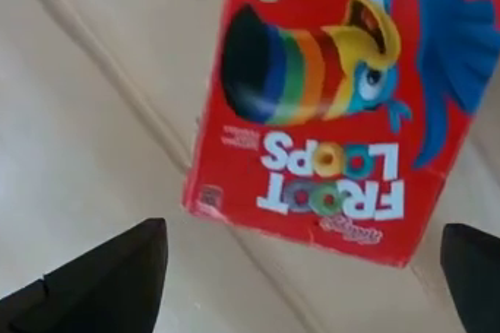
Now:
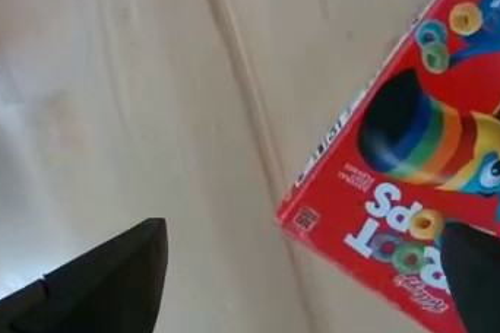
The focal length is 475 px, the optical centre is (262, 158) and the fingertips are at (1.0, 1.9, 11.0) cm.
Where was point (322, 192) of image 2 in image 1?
[214, 164]
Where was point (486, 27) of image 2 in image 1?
out of view
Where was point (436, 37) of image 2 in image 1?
out of view
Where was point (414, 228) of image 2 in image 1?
[319, 167]
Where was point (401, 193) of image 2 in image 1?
[291, 137]
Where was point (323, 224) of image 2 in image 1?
[229, 196]
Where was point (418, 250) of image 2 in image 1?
[331, 188]
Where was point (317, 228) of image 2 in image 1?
[226, 202]
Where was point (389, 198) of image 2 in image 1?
[282, 147]
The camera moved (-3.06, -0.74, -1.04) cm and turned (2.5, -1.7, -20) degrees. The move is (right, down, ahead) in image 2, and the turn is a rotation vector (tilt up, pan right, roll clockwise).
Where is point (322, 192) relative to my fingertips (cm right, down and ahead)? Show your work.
In image 1: (214, 164)
Lens distortion: small
Corrected for the turn = (214, 164) rotated by (-2.5, 1.7, 20) degrees = (225, 170)
Shift in x = 225 − 322 = -97 px
Pixels from centre = 225 − 262 = -37 px
Depth = (focal length × move right − pixels from centre × move ahead) ÷ shift = (475 × (-3.06) − (-37) × (-1.04)) ÷ (-97) = (-1453.5 − 38.48) ÷ (-97) = -1491.98 ÷ (-97) = 15.4 cm
Right of the camera = (x − centre x) × depth ÷ focal length = (322 − 262) × 15.4 ÷ 475 = 1.9 cm
Down from the camera = (y − centre y) × depth ÷ focal length = (192 − 158) × 15.4 ÷ 475 = 1.1 cm
Offset = (right, down, depth) − fingertips = (1.9, 1.1, 15.4) − (1.0, 1.9, 11.0) = (0.9, -0.8, 4.4) cm
Between the fingers? no
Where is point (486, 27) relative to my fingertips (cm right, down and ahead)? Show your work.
In image 1: out of view, so can't triangulate
Depth by eye ≈ 12.8 cm
Right of the camera = (x − centre x) × depth ÷ focal length = (486 − 262) × 12.8 ÷ 475 = 6.0 cm
Down from the camera = (y − centre y) × depth ÷ focal length = (27 − 158) × 12.8 ÷ 475 = -3.5 cm
Offset = (right, down, depth) − fingertips = (6.0, -3.5, 12.8) − (1.0, 1.9, 11.0) = (5.0, -5.4, 1.8) cm
Between the fingers? no
